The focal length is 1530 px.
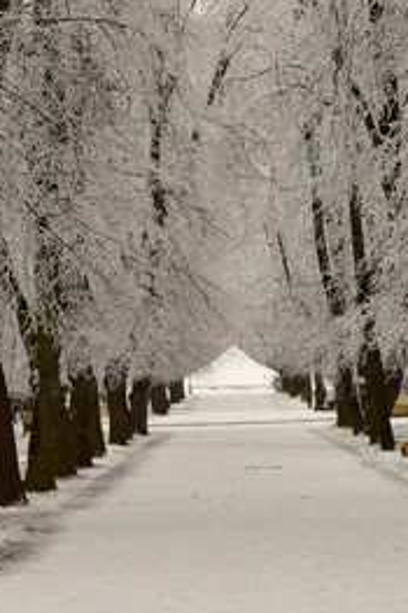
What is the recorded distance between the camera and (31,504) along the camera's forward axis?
21.0m

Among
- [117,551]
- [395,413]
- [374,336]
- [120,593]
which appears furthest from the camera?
[395,413]

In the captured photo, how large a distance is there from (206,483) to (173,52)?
6977mm

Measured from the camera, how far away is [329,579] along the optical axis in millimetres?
12536

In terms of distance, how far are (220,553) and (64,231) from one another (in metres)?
4.42

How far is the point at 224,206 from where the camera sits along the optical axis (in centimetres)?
3263

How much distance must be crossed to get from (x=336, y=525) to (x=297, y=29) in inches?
369

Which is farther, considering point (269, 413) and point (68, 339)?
point (269, 413)

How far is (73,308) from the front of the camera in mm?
21047

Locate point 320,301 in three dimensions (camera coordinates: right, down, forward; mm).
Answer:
(3238, -130, 42335)

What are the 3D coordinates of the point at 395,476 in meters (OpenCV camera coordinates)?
(3.21, 2.86, 25.61)

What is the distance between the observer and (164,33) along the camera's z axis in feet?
73.2

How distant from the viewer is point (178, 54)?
979 inches

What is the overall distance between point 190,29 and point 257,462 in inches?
349

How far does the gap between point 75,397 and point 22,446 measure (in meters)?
13.1

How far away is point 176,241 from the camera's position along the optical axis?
2770cm

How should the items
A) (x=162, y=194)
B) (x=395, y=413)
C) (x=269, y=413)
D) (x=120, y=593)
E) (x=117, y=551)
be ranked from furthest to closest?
(x=269, y=413)
(x=395, y=413)
(x=162, y=194)
(x=117, y=551)
(x=120, y=593)

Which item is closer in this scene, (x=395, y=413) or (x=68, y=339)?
(x=68, y=339)

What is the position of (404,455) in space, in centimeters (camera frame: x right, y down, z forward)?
(394, 293, 3001)

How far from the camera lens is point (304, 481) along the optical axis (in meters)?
25.0

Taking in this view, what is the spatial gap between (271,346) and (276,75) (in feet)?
87.4

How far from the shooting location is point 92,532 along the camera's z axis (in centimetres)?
1711
